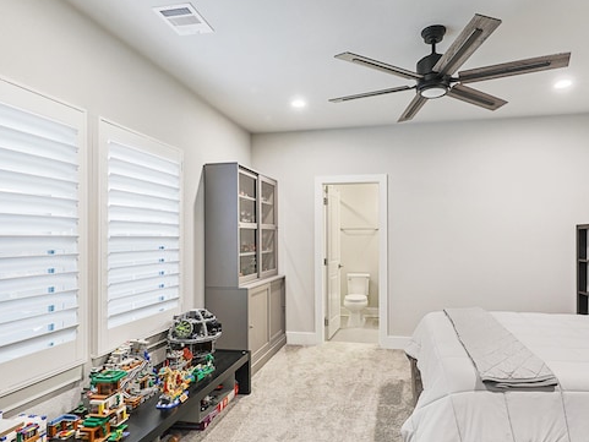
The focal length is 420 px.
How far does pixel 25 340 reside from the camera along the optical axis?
6.98 feet

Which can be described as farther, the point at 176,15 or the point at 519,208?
the point at 519,208

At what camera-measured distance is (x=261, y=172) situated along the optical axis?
17.7 feet

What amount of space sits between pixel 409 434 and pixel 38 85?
2.61m

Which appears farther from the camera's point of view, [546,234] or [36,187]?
[546,234]

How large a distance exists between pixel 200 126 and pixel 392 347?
3249 mm

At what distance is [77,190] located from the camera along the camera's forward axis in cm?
249

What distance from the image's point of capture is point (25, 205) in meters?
2.16

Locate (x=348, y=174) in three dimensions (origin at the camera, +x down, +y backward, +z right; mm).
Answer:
(-566, -5074, 670)

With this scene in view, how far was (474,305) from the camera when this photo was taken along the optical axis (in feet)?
15.1

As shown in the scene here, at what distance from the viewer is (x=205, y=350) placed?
336 cm

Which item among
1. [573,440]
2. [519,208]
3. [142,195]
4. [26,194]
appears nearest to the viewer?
[573,440]

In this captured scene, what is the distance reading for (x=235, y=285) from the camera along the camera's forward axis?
400 cm

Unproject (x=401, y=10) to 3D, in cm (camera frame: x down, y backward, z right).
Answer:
(-123, -243, 63)

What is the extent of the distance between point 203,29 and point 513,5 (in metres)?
1.88

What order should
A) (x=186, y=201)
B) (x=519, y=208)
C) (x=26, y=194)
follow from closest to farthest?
(x=26, y=194), (x=186, y=201), (x=519, y=208)

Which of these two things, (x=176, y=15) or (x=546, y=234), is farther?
(x=546, y=234)

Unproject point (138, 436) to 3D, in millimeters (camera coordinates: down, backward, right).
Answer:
(1109, -2174, -793)

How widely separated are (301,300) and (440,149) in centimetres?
248

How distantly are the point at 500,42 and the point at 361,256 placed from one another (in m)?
4.56

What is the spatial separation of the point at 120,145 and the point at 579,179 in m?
4.55

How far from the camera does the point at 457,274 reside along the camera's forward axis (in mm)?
4693

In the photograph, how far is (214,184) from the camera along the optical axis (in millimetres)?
4109
